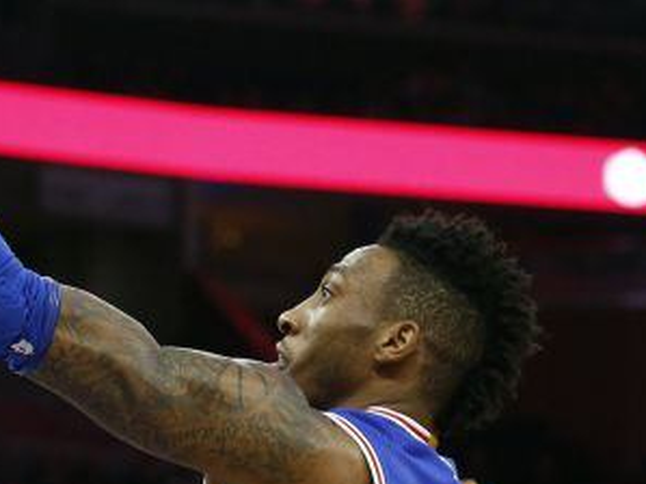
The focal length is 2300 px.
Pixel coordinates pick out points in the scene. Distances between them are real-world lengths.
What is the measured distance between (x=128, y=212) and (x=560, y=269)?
400cm

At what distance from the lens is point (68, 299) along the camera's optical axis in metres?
3.20

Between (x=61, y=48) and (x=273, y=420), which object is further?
(x=61, y=48)

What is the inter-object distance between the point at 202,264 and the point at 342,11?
2913 mm

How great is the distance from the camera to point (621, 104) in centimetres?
2134

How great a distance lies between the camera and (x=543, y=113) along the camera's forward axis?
20.6 m

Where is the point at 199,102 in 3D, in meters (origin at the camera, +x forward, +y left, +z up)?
(18.35, 0.98, 1.11)

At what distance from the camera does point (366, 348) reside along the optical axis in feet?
11.9

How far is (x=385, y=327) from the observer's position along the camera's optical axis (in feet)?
11.9

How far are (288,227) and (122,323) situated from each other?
20284 mm

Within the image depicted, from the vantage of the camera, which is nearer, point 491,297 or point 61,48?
point 491,297

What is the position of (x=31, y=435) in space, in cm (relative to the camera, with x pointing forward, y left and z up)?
(1743, 222, -147)

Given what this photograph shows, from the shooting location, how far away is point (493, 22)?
22.6 meters

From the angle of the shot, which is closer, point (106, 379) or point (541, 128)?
point (106, 379)

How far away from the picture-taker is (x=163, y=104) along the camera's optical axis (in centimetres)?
1778

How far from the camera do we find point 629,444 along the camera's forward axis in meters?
21.1

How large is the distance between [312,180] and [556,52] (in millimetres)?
5566

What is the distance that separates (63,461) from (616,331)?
20.6 ft

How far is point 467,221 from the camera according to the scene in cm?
383

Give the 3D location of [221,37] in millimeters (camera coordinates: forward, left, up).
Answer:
(22132, 973, 1958)

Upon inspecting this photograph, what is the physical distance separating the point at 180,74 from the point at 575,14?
4.10 metres
